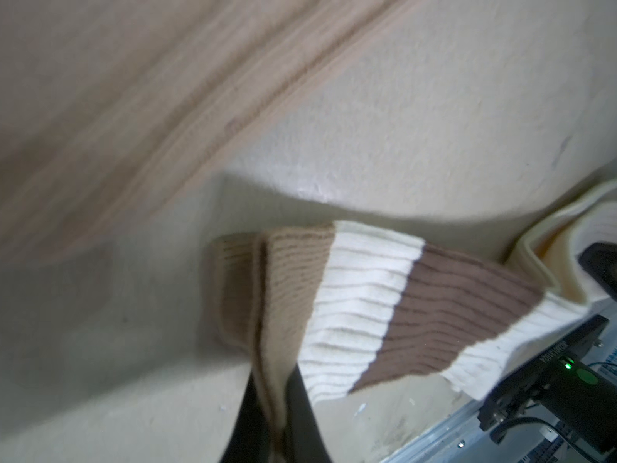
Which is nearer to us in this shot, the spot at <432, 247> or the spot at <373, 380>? spot at <432, 247>
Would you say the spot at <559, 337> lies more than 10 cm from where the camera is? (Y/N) Y
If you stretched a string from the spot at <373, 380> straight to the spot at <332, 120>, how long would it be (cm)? 11.8
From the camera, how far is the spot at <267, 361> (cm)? 7.8
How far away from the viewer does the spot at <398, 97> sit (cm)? 7.5
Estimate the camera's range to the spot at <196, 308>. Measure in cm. 7.4
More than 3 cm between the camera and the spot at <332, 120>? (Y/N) Y
